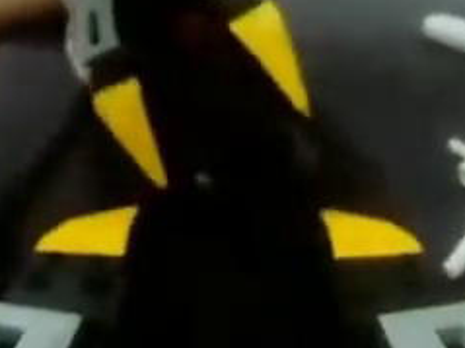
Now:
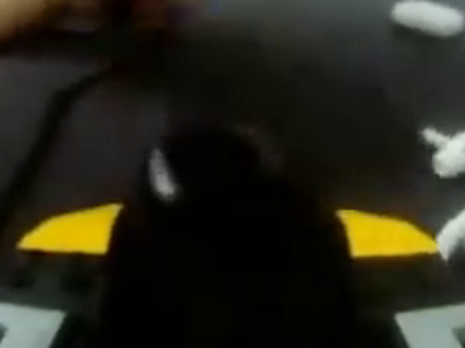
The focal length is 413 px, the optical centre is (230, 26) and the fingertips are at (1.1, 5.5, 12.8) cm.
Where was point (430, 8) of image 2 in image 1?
[459, 24]
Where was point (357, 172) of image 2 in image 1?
[380, 178]
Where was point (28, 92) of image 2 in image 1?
[52, 82]
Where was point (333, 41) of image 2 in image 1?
[361, 51]
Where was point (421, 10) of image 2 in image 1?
[450, 25]
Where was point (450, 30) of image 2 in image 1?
out of view
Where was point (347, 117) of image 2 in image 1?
[374, 123]
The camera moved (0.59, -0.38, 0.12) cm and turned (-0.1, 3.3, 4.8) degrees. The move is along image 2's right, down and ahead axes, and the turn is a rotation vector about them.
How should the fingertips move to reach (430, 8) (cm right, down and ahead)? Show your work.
Match in image 1: (459, 24)
Lens distortion: too large to triangulate
Estimated depth ≈ 32.1 cm
Right of the camera ≈ 17.1 cm
Down from the camera ≈ -1.5 cm
From the fingertips = (right, down, depth) − fingertips = (17.1, -1.5, 32.1) − (1.1, 5.5, 12.8) = (16.0, -7.0, 19.3) cm
Would closing now pinch that exact spot? no
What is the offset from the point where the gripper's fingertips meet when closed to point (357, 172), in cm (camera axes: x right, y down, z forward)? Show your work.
Match in image 1: (380, 178)
Lens distortion: too large to triangulate
Estimated depth ≈ 15.0 cm
Right of the camera ≈ 5.0 cm
Down from the camera ≈ 5.7 cm
From the fingertips = (right, down, depth) − fingertips = (5.0, 5.7, 15.0) − (1.1, 5.5, 12.8) = (3.9, 0.2, 2.2) cm
Would closing now pinch that exact spot? no
